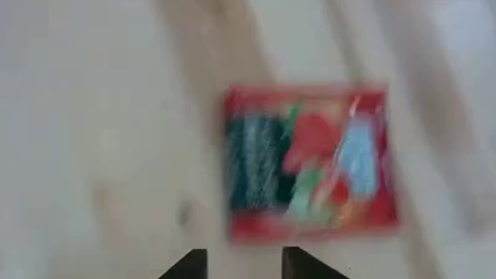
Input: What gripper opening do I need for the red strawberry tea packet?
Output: I'd estimate 7.0 centimetres.
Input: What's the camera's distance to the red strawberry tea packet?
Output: 17.1 centimetres from the camera.
